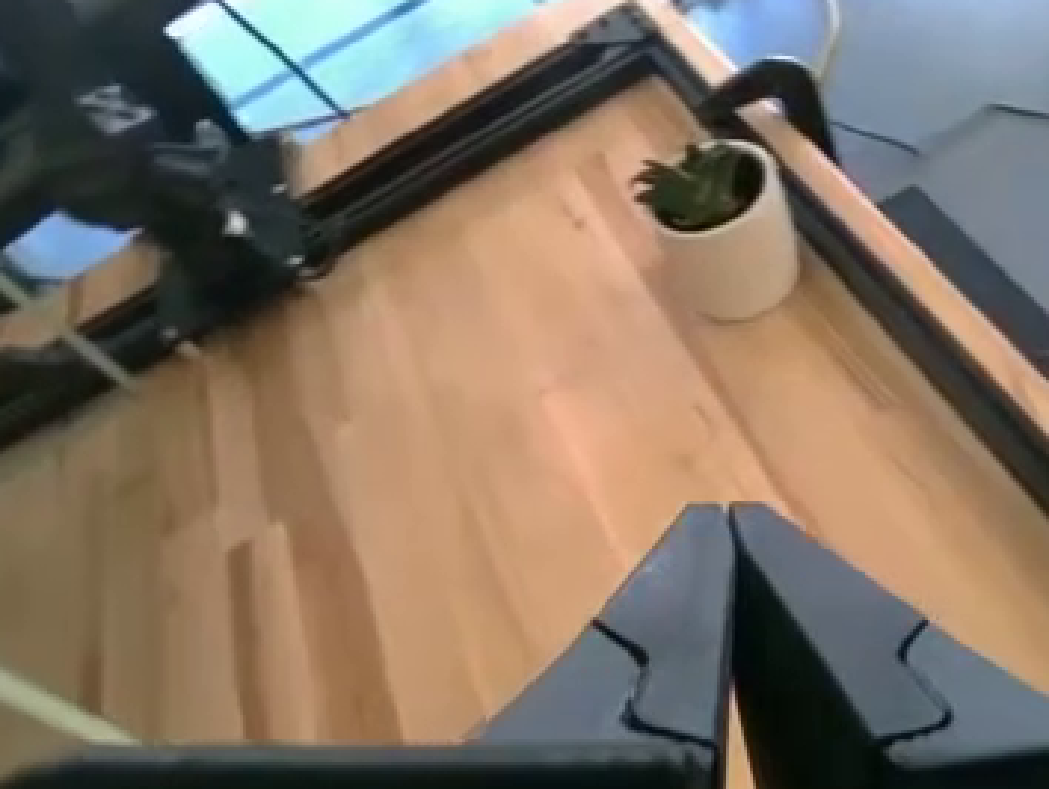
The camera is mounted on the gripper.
Compute the real length of the green plant at (x=697, y=191). I need it in cm.
6.6

Is the green plant at (x=697, y=191) more than 2 centimetres in width? Write 1 for yes and 0 for no.
1

How far is the black frame rail at (x=617, y=54) located from the green plant at (x=697, y=191) in cm?
27.1

